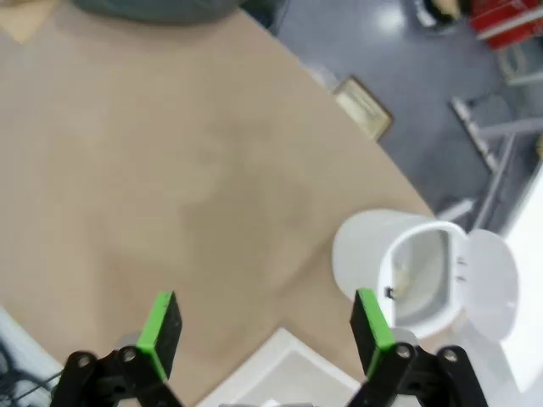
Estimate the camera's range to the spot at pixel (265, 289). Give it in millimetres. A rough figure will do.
413
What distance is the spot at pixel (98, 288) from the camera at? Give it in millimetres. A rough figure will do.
373
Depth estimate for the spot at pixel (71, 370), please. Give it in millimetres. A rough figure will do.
71
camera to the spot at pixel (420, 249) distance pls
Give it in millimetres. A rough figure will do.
395
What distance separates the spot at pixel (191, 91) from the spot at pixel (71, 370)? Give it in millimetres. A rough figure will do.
358
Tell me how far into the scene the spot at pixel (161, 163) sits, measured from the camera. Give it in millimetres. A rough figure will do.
370
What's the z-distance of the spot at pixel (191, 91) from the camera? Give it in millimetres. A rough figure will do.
364
